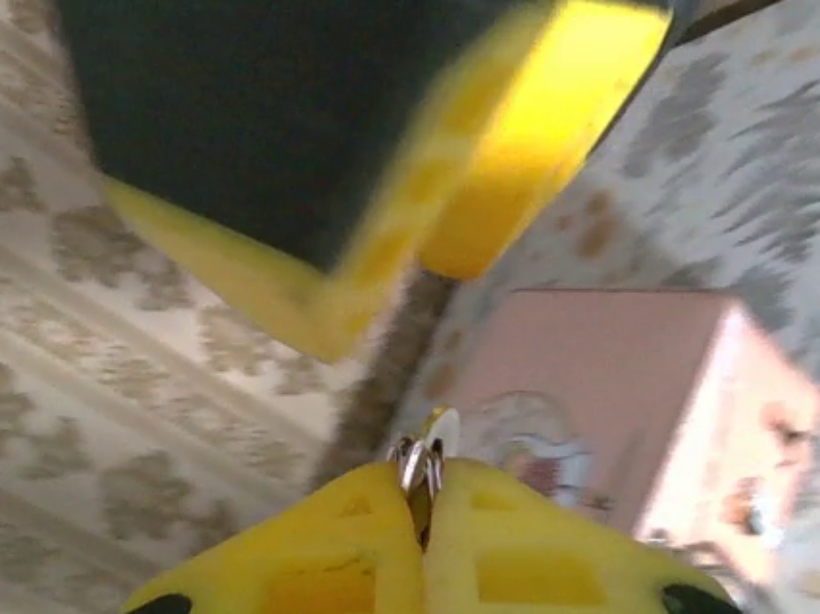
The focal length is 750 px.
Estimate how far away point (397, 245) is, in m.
0.085
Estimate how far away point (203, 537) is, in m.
0.582
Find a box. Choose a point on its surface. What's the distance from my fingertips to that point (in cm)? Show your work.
Where the fingertips would meet: pixel (427, 506), depth ≈ 9.4 cm
Box: pixel (647, 409), depth ≈ 33.2 cm
Ahead = object depth − fingertip depth = 33.2 − 9.4 = 23.8 cm
Right of the fingertips ≈ 10.3 cm
Down from the fingertips ≈ 4.4 cm
Distance = √(ahead² + right² + down²) = √(23.8² + 10.3² + 4.4²) = 26.3 cm
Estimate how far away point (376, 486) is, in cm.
8.5
